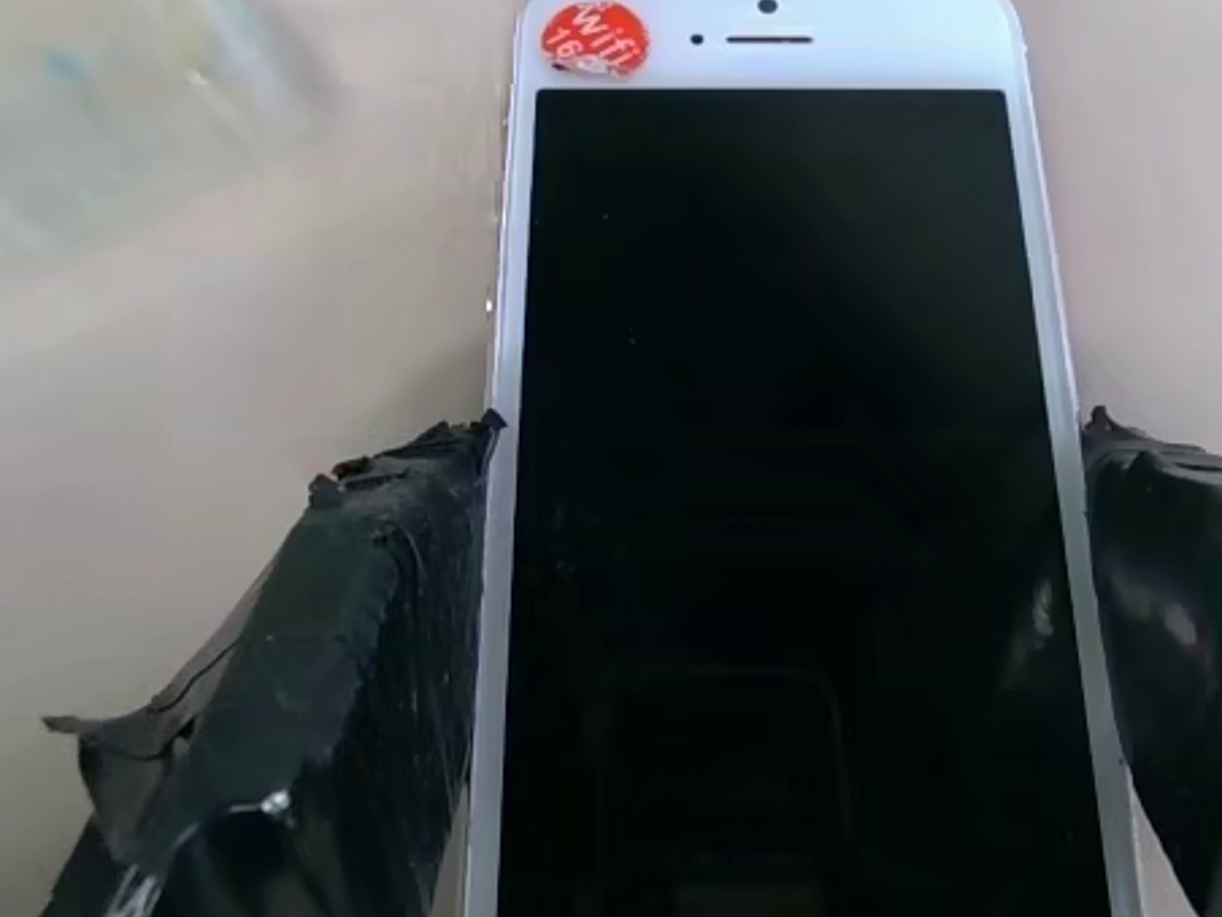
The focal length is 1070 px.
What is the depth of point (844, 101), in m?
0.120
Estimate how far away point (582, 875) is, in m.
0.087
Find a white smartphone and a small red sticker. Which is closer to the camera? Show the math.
White smartphone: at (798, 777), depth ≈ 8.9 cm
Small red sticker: at (598, 36), depth ≈ 12.2 cm
Comparison: 8.9 < 12.2
Answer: white smartphone
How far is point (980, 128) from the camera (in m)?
0.119
